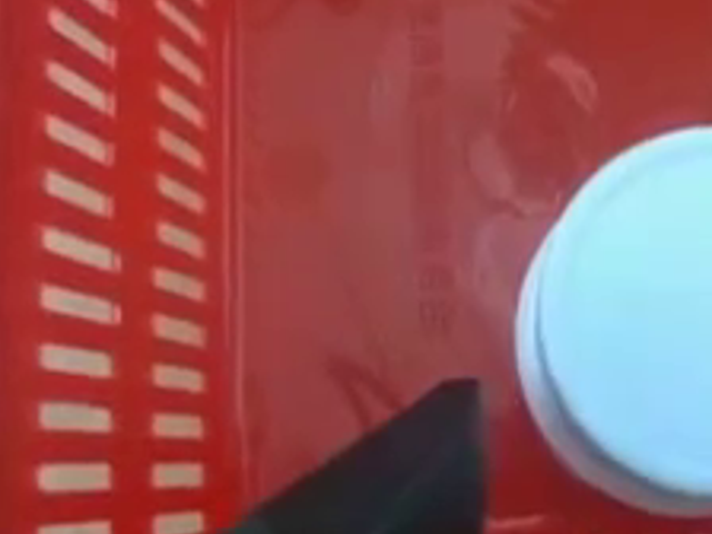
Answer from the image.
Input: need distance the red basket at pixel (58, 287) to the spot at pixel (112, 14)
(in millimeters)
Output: Approximately 43 mm.
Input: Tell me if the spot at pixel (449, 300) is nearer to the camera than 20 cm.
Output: Yes.
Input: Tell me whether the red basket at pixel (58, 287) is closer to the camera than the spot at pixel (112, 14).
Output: Yes.
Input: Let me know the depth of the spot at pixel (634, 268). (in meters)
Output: Approximately 0.094 m.
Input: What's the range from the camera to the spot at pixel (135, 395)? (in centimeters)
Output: Approximately 14.4 cm.
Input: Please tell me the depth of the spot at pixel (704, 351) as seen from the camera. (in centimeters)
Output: Approximately 8.9 cm.
